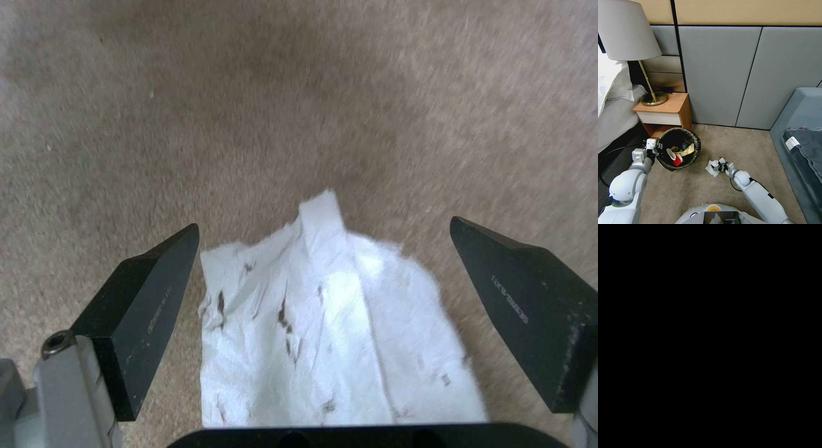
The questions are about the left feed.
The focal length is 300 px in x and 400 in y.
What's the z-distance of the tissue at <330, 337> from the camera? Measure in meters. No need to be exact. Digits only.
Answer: 0.16
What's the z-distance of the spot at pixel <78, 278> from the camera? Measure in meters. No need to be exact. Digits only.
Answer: 0.19
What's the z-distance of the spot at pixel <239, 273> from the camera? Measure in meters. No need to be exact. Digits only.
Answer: 0.18
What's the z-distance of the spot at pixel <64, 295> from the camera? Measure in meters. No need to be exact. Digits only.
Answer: 0.19
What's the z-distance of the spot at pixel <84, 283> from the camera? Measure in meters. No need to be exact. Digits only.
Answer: 0.19
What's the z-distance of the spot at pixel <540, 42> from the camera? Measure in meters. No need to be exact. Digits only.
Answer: 0.27
